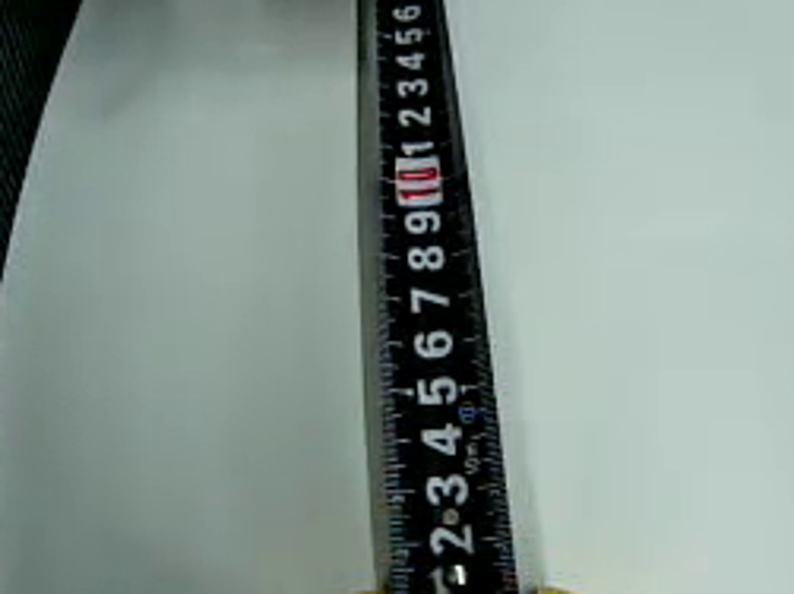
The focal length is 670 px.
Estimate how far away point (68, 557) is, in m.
0.130
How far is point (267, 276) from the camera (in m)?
0.159
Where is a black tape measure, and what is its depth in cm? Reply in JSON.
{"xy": [450, 573], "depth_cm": 10.8}
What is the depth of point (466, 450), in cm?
11.9
